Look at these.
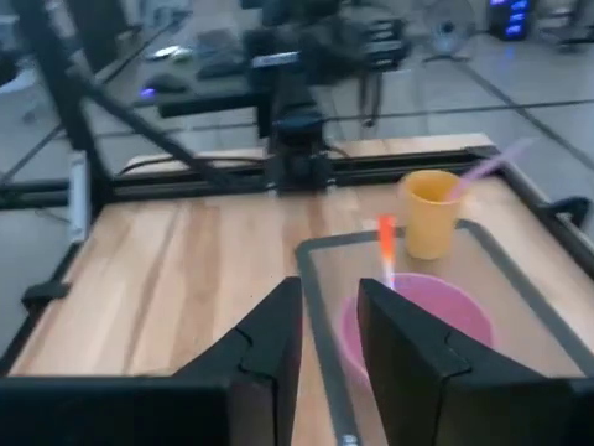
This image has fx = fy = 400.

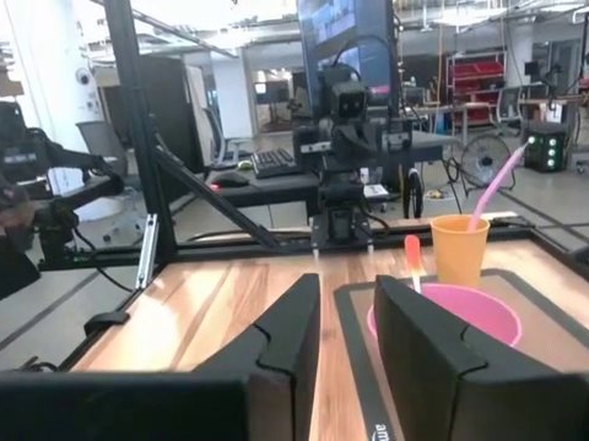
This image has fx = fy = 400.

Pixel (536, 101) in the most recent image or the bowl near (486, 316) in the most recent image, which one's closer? The bowl near (486, 316) in the most recent image
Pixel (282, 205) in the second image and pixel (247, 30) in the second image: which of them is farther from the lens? Pixel (247, 30) in the second image
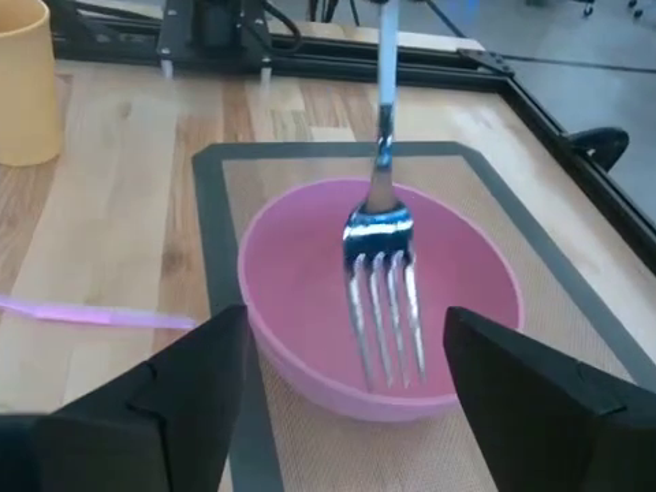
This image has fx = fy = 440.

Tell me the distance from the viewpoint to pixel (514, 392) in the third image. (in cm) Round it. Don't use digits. Eight centimetres
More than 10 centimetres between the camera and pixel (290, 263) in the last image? Yes
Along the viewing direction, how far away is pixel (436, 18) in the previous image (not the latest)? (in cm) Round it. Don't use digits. Four hundred ninety-six centimetres
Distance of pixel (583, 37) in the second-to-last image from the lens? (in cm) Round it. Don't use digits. Four hundred sixty-one centimetres
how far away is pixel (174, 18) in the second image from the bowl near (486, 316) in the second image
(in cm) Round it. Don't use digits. Five hundred twenty-six centimetres
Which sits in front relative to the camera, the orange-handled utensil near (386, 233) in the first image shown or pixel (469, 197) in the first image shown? The orange-handled utensil near (386, 233) in the first image shown
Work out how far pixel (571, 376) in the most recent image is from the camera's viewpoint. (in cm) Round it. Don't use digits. Seven centimetres
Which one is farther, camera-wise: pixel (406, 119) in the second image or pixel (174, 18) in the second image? Pixel (174, 18) in the second image
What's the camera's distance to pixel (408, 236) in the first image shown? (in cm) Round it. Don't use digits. Fifty-six centimetres
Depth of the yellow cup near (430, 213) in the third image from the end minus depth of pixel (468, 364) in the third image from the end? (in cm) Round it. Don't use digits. Forty-five centimetres
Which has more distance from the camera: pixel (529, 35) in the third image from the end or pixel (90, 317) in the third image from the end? Pixel (529, 35) in the third image from the end
